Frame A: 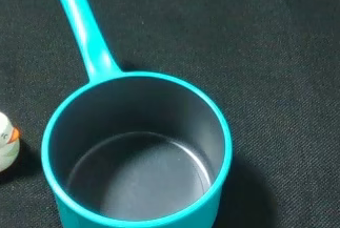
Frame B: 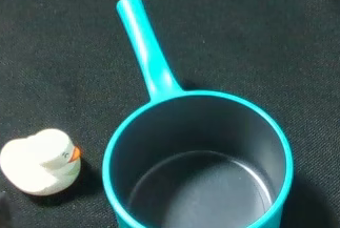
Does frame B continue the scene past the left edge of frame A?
yes
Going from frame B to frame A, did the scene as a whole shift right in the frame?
no
